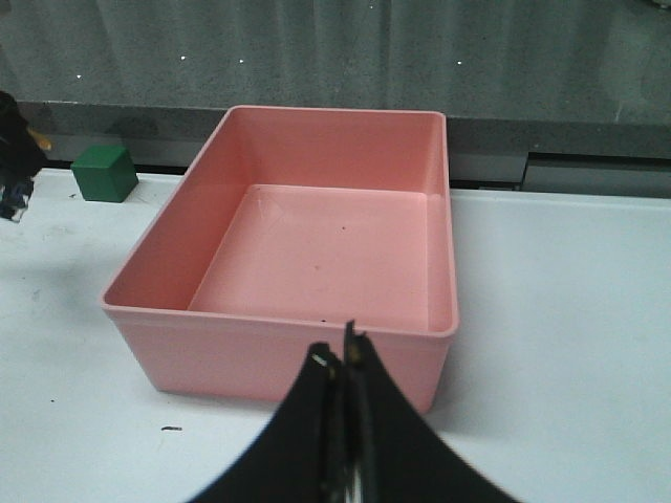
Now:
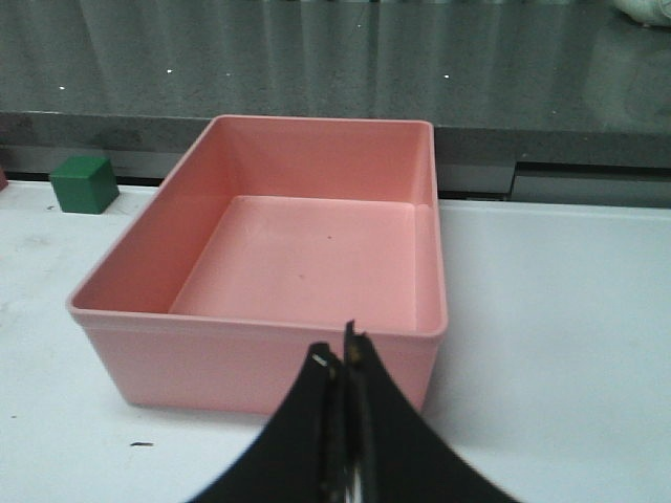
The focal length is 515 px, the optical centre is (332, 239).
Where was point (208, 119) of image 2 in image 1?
[223, 110]
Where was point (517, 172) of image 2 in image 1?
[529, 162]
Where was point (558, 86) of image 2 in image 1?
[572, 73]
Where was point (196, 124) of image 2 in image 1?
[212, 114]
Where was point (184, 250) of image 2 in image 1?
[203, 242]
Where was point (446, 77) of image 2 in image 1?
[458, 63]
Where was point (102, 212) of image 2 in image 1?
[122, 200]
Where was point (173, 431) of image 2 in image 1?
[199, 417]
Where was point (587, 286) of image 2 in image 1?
[595, 277]
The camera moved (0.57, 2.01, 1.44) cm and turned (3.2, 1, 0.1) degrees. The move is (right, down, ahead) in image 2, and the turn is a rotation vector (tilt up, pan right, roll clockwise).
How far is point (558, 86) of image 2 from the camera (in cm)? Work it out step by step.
Same point in image 1: (572, 73)
Lens distortion: small
Corrected for the turn = (572, 73) rotated by (-3.2, -1, -0.1) degrees = (557, 105)
Shift in y = 105 - 86 = 19 px
Pixels from centre = 105 - 239 = -134 px
Depth = (focal length * move down - pixels from centre * move ahead) / shift = (515 * 2.01 - (-134) * 1.44) / 19 = (1035.15 - (-192.96)) / 19 = 1228.11 / 19 = 64.6 cm
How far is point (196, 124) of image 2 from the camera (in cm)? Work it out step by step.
Same point in image 1: (212, 114)
Lens distortion: small
Corrected for the turn = (212, 114) rotated by (-3.2, -1, -0.1) degrees = (204, 144)
Shift in y = 144 - 124 = 20 px
Pixels from centre = 144 - 239 = -95 px
Depth = (focal length * move down - pixels from centre * move ahead) / shift = (515 * 2.01 - (-95) * 1.44) / 20 = (1035.15 - (-136.8)) / 20 = 1171.95 / 20 = 58.6 cm
